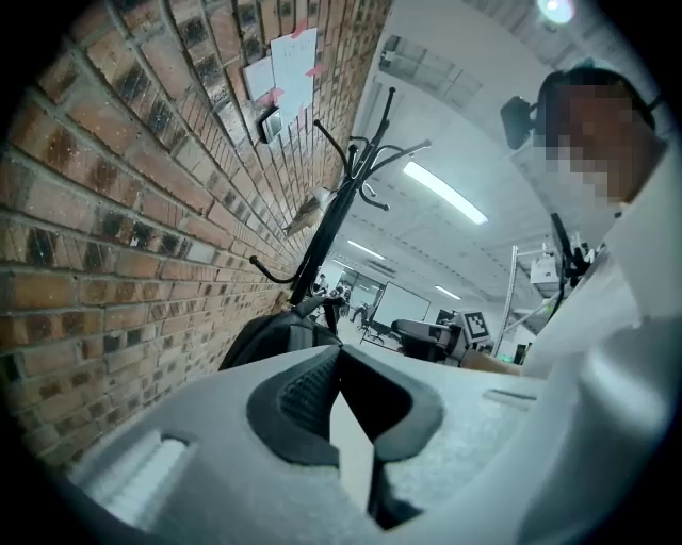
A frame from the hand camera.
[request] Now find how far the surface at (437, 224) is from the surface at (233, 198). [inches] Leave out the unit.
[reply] 124.0
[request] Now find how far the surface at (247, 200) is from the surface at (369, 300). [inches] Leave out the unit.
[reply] 162.8
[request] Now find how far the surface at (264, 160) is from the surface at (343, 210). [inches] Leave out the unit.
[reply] 13.4
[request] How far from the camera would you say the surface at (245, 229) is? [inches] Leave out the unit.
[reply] 22.2
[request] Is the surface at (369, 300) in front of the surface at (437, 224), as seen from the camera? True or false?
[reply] false
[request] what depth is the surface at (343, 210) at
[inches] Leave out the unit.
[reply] 16.7
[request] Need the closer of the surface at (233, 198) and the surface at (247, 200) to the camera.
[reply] surface at (233, 198)
